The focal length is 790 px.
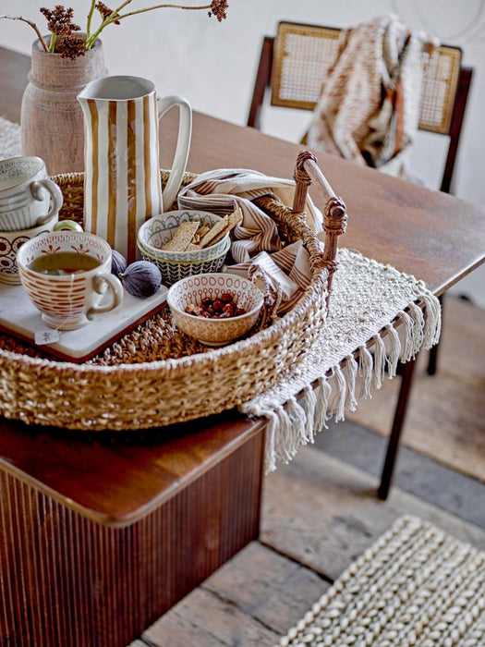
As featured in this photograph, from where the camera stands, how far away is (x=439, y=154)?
7.48 feet

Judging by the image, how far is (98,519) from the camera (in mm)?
604

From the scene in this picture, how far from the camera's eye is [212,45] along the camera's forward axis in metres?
2.43

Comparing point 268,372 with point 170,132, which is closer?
point 268,372

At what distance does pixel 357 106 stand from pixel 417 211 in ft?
2.17

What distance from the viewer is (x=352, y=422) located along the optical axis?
6.25 ft

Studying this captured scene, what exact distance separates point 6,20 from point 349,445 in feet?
4.56

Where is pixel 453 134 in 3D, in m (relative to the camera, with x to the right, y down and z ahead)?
(0.44, -0.40, 1.67)

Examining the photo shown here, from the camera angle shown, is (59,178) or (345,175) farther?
(345,175)

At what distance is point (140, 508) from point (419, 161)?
6.29ft

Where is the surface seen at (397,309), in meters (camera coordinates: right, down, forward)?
(0.17, -0.02, 0.89)

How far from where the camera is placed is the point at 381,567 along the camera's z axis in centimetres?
147

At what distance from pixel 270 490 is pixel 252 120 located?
2.63 ft

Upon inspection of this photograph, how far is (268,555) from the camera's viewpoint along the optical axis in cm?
153

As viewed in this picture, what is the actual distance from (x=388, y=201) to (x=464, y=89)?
616 mm

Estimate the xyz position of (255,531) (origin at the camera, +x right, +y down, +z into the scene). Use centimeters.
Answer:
(2, 40, 152)

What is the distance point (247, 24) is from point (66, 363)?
1.98m

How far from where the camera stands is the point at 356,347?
82 cm

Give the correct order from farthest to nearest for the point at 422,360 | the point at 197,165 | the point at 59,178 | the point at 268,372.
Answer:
the point at 422,360, the point at 197,165, the point at 59,178, the point at 268,372

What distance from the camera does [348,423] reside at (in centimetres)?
190

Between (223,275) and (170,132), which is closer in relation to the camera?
(223,275)

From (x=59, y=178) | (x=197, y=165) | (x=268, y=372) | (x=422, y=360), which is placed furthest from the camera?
(x=422, y=360)

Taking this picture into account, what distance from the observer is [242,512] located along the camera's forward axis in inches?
55.3
